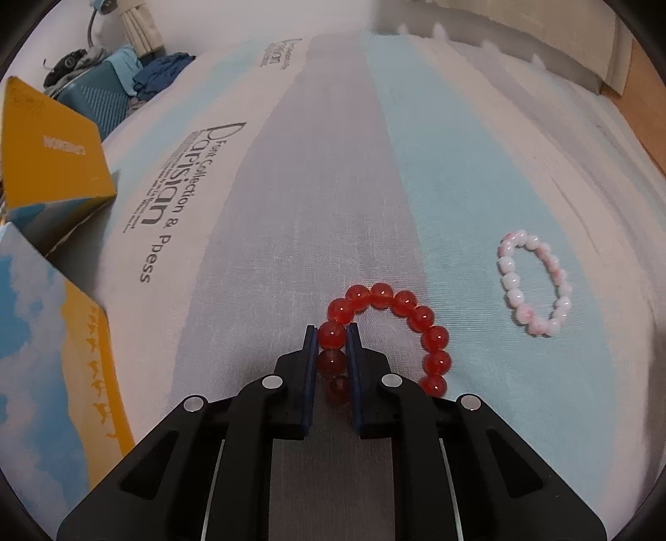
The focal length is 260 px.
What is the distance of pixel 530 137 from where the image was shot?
0.825 feet

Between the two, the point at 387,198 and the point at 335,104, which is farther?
the point at 335,104

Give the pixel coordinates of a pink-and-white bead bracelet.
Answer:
(535,283)

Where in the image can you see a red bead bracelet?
[396, 308]

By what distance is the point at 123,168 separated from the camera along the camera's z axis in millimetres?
287

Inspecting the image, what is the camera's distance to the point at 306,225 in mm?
175

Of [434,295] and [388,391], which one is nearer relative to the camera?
[388,391]

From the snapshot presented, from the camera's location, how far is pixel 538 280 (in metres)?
0.135

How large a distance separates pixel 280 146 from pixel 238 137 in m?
0.074

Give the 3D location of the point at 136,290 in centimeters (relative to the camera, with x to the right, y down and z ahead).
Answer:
(-15.0, 1.3, 15.6)

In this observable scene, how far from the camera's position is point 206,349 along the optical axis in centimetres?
13.1

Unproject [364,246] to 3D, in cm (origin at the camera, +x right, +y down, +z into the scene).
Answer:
(2.1, -1.7, 16.2)

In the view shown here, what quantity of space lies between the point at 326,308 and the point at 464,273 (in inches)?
3.48

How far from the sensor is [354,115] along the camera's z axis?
272 millimetres

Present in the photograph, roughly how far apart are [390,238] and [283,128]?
0.669ft

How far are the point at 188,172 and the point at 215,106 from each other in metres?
0.229

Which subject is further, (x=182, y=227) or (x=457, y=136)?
(x=457, y=136)

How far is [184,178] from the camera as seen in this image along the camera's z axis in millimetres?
233

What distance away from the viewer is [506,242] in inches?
5.81
